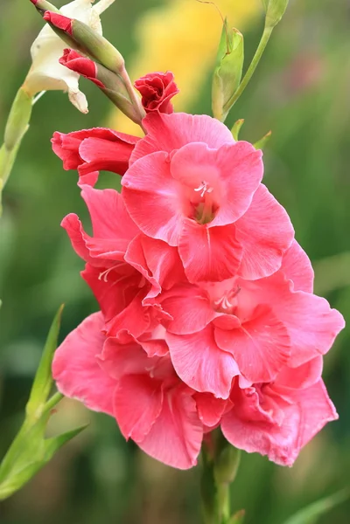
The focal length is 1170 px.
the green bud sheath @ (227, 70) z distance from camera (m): 0.620
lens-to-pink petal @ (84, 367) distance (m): 0.654
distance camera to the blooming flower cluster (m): 0.599
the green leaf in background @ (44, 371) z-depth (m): 0.679
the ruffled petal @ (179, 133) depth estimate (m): 0.580
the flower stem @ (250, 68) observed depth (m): 0.612
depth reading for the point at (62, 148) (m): 0.588
